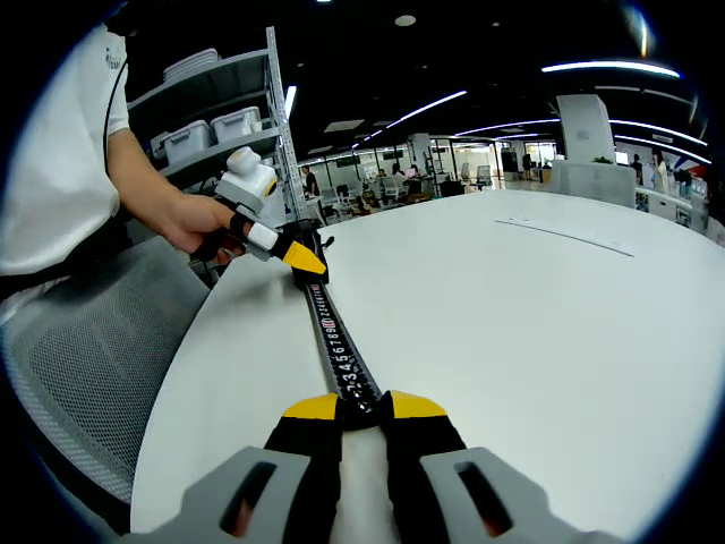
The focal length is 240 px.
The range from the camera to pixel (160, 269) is 1 ft.
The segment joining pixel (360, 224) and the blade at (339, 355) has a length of 2 ft.
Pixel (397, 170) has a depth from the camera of 18 ft.
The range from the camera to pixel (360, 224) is 2 ft.
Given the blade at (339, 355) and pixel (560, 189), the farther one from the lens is pixel (560, 189).
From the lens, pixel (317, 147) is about 18 ft away.
